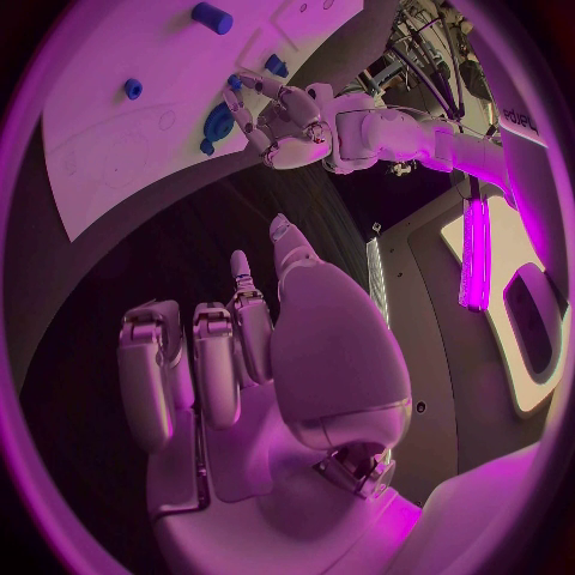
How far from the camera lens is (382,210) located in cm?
255.5

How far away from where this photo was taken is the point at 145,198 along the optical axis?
19.6cm

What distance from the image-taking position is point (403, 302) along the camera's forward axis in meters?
1.83

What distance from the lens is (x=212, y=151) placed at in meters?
0.23

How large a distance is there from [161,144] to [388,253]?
3049 mm

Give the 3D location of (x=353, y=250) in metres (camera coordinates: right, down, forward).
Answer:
(1.068, -0.438, 2.278)

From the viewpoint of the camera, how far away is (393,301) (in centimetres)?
194.8

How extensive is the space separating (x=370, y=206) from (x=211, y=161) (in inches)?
120.25

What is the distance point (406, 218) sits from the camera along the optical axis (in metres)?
2.44

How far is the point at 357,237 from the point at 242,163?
2659 mm

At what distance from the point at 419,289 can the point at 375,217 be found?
1473 mm

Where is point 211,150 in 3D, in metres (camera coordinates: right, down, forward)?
(-0.123, -0.188, 0.223)

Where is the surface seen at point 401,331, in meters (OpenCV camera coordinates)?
(1.473, 0.439, 1.657)

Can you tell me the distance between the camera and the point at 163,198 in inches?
9.59

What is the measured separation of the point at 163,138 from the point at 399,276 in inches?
106.88

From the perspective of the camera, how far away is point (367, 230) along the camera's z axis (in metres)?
2.90

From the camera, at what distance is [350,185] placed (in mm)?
2456
